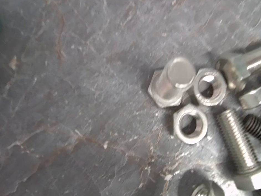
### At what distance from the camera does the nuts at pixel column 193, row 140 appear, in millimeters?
115 millimeters

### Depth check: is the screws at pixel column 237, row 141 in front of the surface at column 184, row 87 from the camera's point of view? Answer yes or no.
no

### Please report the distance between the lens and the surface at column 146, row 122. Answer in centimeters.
13.1 centimeters

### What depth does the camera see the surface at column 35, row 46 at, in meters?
0.141 meters

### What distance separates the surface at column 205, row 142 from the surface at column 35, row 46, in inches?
5.3 inches

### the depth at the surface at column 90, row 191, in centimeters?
12.7 centimeters

